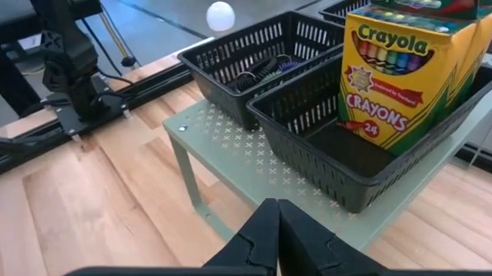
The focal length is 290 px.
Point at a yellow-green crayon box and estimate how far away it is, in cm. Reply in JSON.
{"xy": [404, 48], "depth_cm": 17.8}
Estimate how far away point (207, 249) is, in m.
0.36
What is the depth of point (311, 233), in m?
0.08
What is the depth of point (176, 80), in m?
0.66
